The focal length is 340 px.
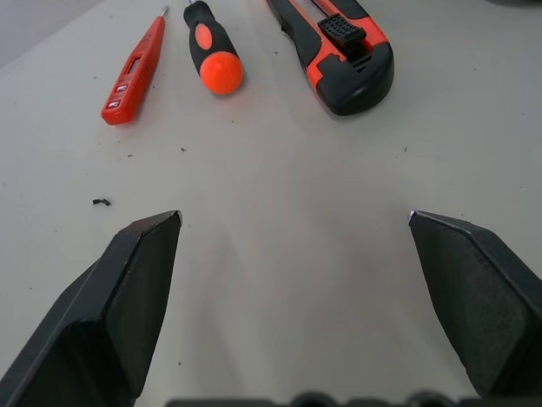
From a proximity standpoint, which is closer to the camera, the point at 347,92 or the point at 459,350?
the point at 459,350

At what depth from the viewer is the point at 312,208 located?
133mm

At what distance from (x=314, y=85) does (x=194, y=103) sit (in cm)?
6.9

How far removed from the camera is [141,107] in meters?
0.20

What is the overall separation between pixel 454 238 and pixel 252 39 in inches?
6.62

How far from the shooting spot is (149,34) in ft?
0.75

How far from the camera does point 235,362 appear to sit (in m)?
0.11

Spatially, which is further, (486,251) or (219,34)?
(219,34)

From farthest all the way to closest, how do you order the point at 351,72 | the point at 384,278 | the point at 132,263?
the point at 351,72 → the point at 384,278 → the point at 132,263

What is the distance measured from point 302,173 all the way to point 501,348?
0.09 meters

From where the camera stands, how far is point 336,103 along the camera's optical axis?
0.483 ft

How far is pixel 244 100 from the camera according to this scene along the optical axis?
0.18 metres

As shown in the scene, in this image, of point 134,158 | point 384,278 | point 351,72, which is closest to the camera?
point 384,278

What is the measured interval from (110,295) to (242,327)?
6.5 cm

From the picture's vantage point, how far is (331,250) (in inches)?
4.76

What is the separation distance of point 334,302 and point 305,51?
119 millimetres

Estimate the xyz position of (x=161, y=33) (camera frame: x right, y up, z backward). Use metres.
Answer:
(-0.074, 0.115, -0.233)

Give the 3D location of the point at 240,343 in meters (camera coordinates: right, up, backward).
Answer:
(-0.010, -0.047, -0.115)

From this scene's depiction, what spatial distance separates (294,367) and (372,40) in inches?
5.36

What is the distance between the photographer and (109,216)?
165 millimetres

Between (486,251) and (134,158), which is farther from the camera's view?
(134,158)

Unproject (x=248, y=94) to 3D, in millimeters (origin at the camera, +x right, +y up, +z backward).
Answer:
(-12, 57, -179)

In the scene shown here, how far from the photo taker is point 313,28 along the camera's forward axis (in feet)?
0.56
